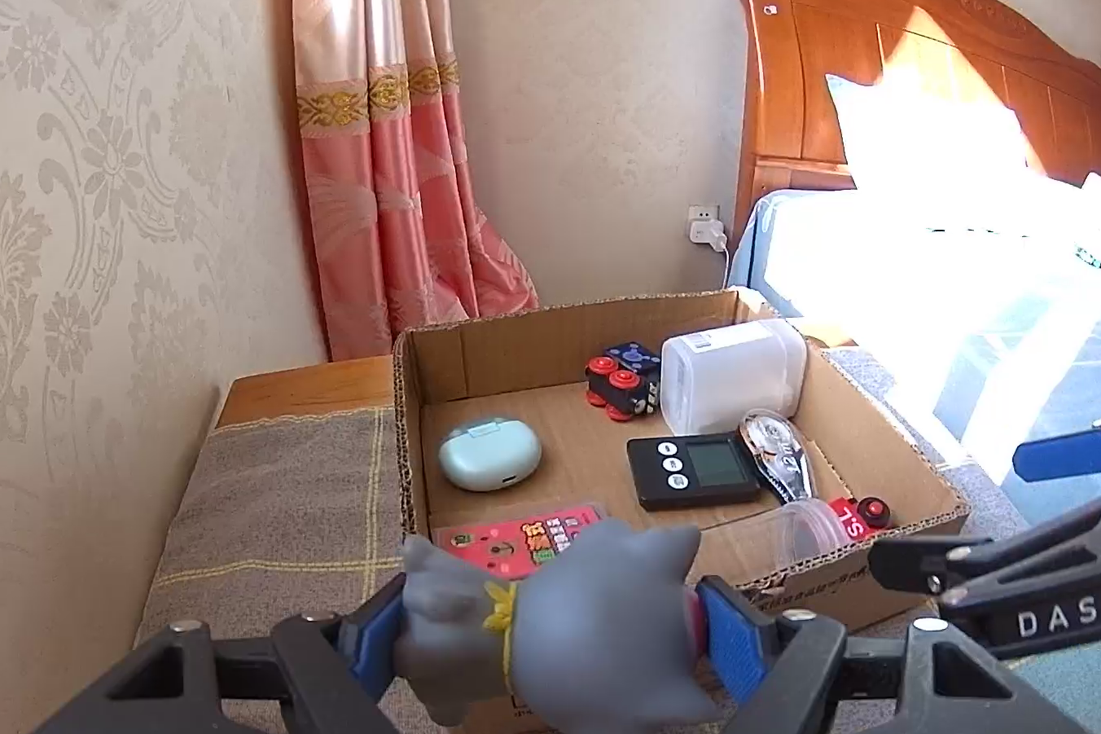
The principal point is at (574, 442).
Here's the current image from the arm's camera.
(1) Give me the signed offset of the black timer from the camera along each of the axes x right, y down, z forward, in cm.
Solution: (7.8, 1.6, 33.8)
